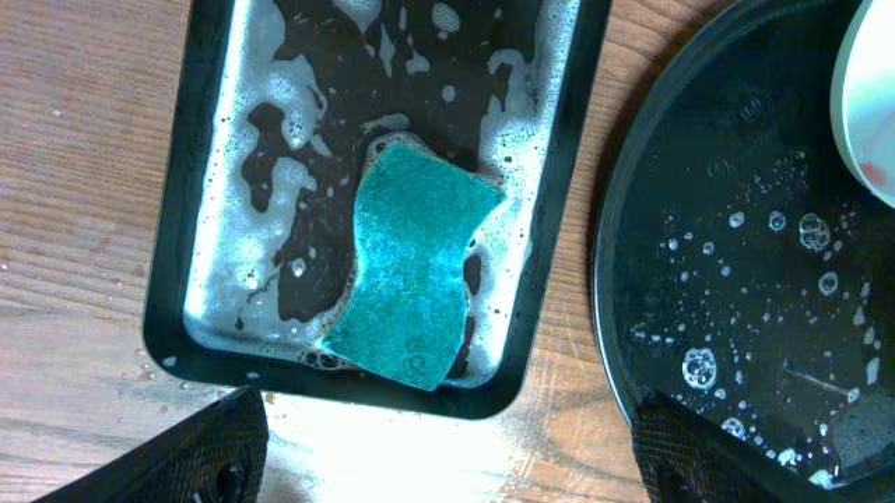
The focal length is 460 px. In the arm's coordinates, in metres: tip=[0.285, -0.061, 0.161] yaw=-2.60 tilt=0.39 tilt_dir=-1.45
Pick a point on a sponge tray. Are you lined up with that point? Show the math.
Sponge tray: pixel (165, 301)
Spot straight below the gripper: (404, 289)
Offset right in the image ~ -0.119 m
Offset up in the image ~ -0.006 m
Image right, in the arm's axes = (cos(yaw), sin(yaw)) = (cos(-2.60), sin(-2.60)) = (-0.857, -0.516)
Image up, in the arm's axes = (-sin(yaw), cos(yaw)) = (0.516, -0.857)
Move = offset right * image right + offset up * image up = -0.119 * (-0.857, -0.516) + (-0.006) * (0.516, -0.857) = (0.099, 0.067) m
New position = tip + move = (0.285, -0.061) + (0.099, 0.067) = (0.384, 0.006) m
Distance to move = sqrt(0.099**2 + 0.067**2) = 0.120 m
Lined up (within 0.02 m)? 0.120 >= 0.02, so no
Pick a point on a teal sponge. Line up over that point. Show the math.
Teal sponge: pixel (413, 266)
Spot straight below the gripper: (404, 289)
Offset right in the image ~ 0.004 m
Offset up in the image ~ 0.013 m
Image right, in the arm's axes = (cos(yaw), sin(yaw)) = (cos(-2.60), sin(-2.60)) = (-0.857, -0.516)
Image up, in the arm's axes = (-sin(yaw), cos(yaw)) = (0.516, -0.857)
Move = offset right * image right + offset up * image up = 0.004 * (-0.857, -0.516) + 0.013 * (0.516, -0.857) = (0.003, -0.013) m
New position = tip + move = (0.285, -0.061) + (0.003, -0.013) = (0.288, -0.074) m
Distance to move = sqrt(0.003**2 + (-0.013)**2) = 0.013 m
Lined up already (within 0.02 m)? 0.013 < 0.02, so yes
